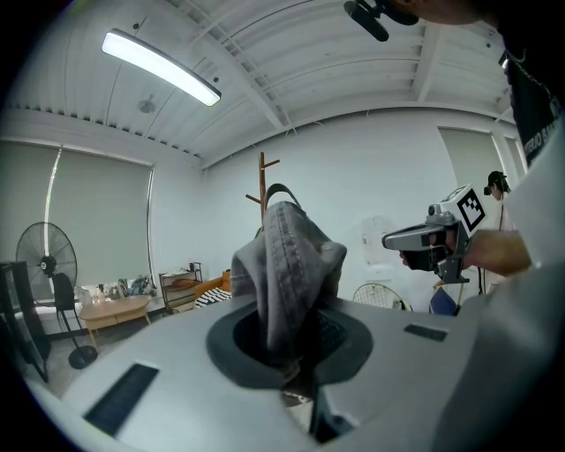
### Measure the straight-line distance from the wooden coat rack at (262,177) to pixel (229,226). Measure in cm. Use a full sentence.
The wooden coat rack at (262,177) and pixel (229,226) are 177.5 cm apart.

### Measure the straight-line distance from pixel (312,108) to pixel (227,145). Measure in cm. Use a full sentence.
Pixel (312,108) and pixel (227,145) are 159.1 cm apart.

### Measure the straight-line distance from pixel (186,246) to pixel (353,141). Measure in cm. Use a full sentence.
Pixel (186,246) and pixel (353,141) are 321.1 cm apart.

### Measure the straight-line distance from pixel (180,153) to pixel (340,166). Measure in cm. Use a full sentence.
Pixel (180,153) and pixel (340,166) are 284.0 cm apart.

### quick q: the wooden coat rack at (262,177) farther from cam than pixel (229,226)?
no

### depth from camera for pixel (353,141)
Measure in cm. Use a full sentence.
The camera sees pixel (353,141) at a depth of 144.7 cm.

